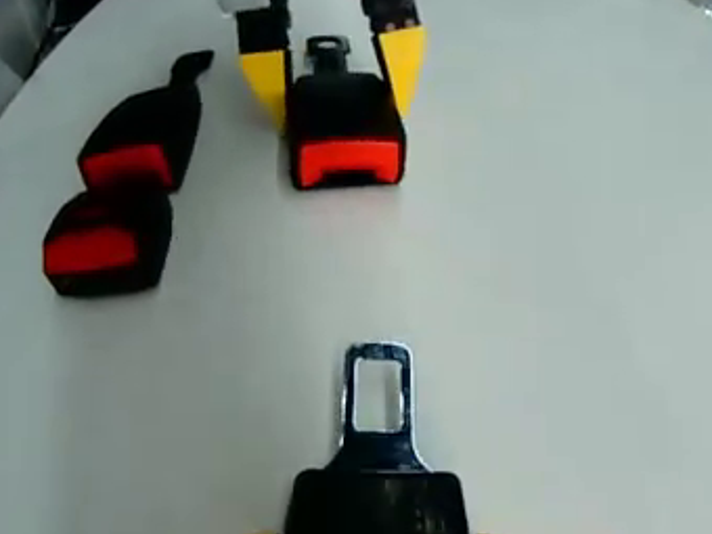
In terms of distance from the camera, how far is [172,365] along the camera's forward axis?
149 mm

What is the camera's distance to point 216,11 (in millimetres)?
354

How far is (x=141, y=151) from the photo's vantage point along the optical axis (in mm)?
177

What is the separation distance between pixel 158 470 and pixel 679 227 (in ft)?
0.91

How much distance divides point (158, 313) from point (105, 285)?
25 millimetres

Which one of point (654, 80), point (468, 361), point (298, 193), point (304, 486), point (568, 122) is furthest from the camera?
point (654, 80)

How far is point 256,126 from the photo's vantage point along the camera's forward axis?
0.23 metres

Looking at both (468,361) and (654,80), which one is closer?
(468,361)

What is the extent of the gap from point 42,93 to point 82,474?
0.33 m

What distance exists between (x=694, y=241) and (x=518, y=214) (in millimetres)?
115

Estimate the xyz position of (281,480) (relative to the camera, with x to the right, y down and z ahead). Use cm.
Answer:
(-2.4, 6.6, 12.6)

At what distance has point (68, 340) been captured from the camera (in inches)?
6.06

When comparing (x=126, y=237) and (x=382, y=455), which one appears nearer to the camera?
(x=382, y=455)

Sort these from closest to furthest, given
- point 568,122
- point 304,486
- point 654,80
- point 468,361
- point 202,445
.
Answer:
point 304,486 → point 202,445 → point 468,361 → point 568,122 → point 654,80

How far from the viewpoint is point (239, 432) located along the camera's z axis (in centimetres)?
13.5

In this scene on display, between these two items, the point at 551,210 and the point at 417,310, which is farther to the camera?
the point at 551,210

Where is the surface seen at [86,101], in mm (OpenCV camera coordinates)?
(-193, -130, 267)

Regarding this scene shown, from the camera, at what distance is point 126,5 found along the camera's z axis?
0.41 m

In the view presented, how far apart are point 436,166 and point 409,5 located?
82 mm

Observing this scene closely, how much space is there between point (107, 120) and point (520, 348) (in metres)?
0.22

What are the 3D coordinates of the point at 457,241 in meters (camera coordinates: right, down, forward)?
(0.043, -0.011, 0.186)

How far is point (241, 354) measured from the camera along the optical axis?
15.2 cm

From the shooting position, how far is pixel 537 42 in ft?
1.08
